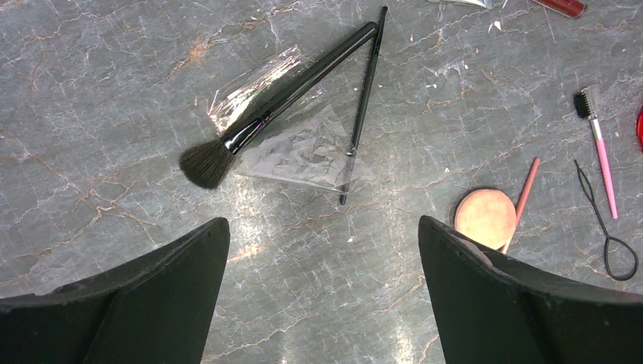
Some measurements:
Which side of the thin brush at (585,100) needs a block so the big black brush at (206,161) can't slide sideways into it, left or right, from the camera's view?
left
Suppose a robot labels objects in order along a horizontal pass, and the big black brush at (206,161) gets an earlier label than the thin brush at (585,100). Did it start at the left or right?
left
